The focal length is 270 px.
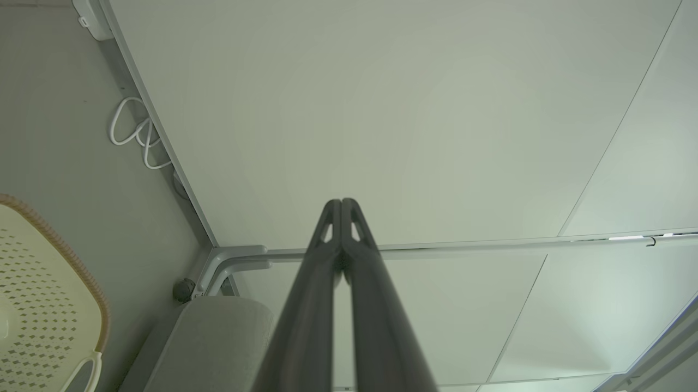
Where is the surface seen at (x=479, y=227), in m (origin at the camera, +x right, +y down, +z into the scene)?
(0.422, 0.131, 0.863)

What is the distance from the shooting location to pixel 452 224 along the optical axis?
855mm

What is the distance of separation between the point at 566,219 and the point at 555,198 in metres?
0.115

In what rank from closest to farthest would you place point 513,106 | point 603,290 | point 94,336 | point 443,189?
point 94,336 → point 513,106 → point 443,189 → point 603,290

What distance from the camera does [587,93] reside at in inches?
24.39

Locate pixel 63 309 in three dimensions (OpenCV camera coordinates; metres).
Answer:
(-0.438, 0.188, 0.381)

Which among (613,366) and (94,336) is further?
(613,366)

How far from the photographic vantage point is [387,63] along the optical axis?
58.5 cm

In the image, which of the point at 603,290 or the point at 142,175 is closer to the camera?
the point at 142,175

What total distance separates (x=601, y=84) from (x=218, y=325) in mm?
1062

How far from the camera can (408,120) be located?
660 millimetres

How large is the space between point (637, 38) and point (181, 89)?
1.030 metres

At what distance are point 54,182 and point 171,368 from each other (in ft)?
1.390

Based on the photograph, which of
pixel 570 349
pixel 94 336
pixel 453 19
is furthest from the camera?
pixel 570 349

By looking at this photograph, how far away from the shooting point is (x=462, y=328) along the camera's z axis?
115.7cm

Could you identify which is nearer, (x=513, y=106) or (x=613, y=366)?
(x=513, y=106)

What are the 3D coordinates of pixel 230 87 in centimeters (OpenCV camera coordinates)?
(-27.1, -22.9, 60.7)

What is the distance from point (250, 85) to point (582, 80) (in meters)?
0.770

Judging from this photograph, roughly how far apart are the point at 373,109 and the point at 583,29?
0.476 metres

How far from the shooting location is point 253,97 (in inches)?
24.43

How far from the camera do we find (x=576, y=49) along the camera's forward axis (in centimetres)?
56.5

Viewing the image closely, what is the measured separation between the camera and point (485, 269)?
3.094 ft

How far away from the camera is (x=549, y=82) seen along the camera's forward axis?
607 millimetres
